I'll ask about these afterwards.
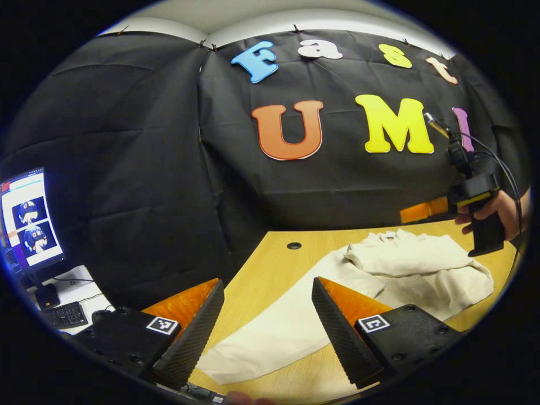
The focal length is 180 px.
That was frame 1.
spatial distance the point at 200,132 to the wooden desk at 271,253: 68.1cm
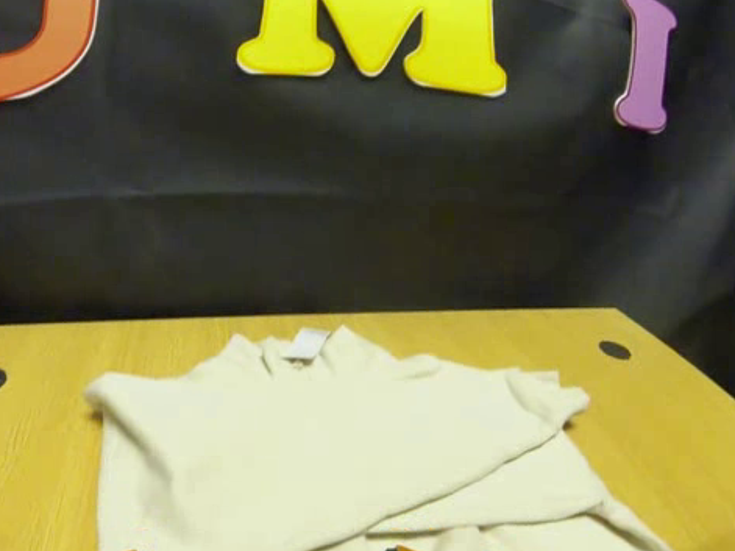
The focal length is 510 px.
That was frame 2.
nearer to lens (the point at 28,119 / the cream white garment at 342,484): The cream white garment at 342,484
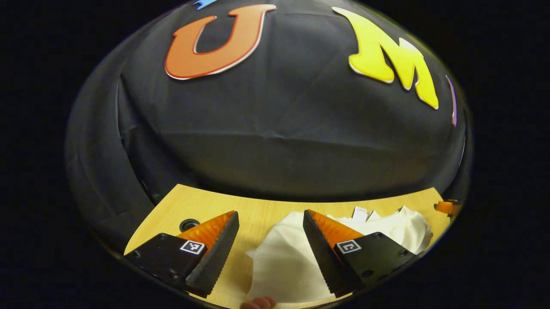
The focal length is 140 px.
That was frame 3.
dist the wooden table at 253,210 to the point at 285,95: 27.0cm
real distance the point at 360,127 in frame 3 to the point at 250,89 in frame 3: 22.3cm
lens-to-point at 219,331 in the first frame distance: 23.9cm
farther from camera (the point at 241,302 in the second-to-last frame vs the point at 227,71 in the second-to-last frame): The point at 241,302 in the second-to-last frame
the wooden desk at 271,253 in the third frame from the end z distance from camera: 55.7cm
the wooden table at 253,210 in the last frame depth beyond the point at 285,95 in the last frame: 6.2cm
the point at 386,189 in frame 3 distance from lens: 31.0cm
